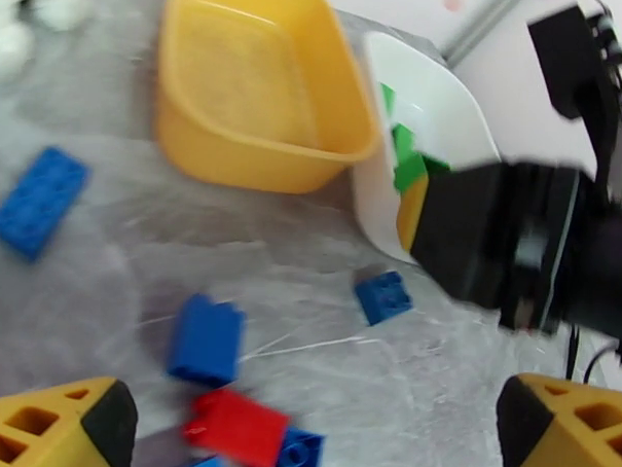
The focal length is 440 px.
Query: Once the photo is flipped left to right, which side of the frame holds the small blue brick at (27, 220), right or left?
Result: right
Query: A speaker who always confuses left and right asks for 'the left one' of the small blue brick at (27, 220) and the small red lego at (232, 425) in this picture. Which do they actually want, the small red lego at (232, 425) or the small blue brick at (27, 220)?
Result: the small red lego
